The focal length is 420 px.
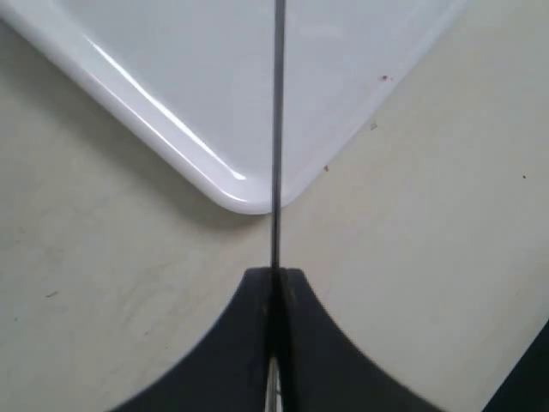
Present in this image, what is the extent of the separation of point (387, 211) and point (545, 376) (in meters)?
0.167

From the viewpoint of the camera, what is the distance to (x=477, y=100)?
232 mm

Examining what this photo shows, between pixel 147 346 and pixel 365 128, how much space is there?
0.147 meters

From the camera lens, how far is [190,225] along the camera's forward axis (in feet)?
0.631

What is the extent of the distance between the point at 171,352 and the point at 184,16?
0.150 meters

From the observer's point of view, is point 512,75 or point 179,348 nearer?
point 179,348

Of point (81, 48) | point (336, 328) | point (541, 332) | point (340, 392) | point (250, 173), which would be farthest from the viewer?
point (541, 332)

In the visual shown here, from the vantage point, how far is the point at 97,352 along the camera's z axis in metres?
0.187

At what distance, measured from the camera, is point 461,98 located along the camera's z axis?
0.750ft

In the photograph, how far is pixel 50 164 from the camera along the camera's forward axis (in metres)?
0.172

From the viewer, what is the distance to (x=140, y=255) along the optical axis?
18.7 cm

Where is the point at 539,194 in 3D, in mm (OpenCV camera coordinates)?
(159, 4, 254)

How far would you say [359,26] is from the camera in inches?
8.03

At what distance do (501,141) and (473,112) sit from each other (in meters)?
0.026

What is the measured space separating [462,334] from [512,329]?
0.038m

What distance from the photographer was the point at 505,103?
0.780 ft

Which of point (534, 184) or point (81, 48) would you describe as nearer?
point (81, 48)

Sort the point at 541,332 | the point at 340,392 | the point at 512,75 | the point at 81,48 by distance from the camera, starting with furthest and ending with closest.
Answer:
the point at 541,332 → the point at 512,75 → the point at 81,48 → the point at 340,392

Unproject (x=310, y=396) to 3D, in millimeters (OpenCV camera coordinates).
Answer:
(5, 30, 62)

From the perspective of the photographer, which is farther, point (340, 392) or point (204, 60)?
point (204, 60)

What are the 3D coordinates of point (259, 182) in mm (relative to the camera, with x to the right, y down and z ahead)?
(-6, -2, 196)

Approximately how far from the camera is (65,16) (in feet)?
0.543

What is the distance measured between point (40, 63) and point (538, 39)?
9.93 inches
